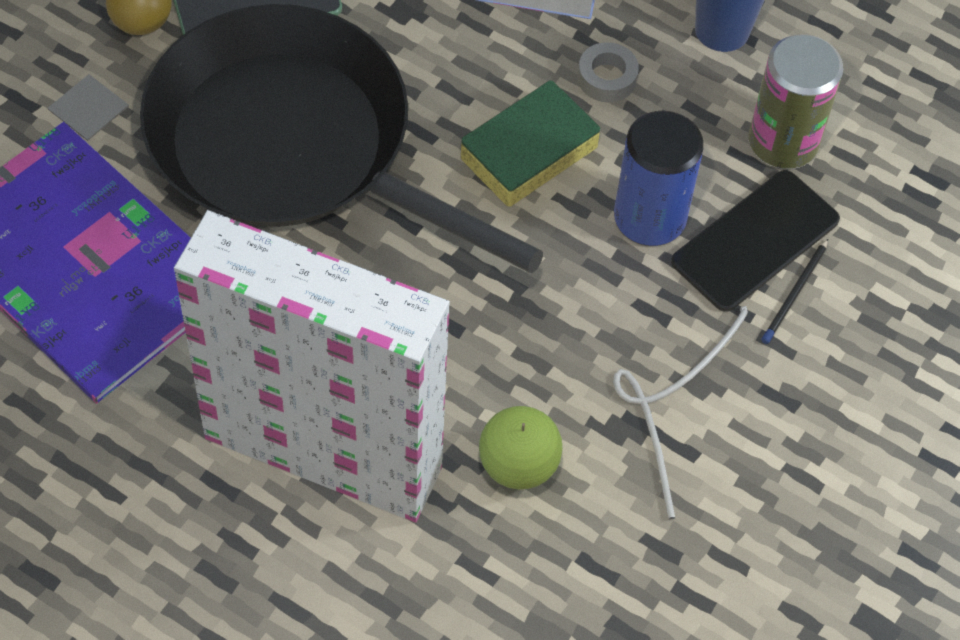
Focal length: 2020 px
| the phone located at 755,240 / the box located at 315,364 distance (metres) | 0.5 |
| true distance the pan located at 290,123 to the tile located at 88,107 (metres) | 0.2 |
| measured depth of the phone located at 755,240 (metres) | 1.8 |
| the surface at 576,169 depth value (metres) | 1.8 |
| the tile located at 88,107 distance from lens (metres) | 1.9 |
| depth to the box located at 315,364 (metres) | 1.5 |
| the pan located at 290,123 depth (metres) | 1.9 |
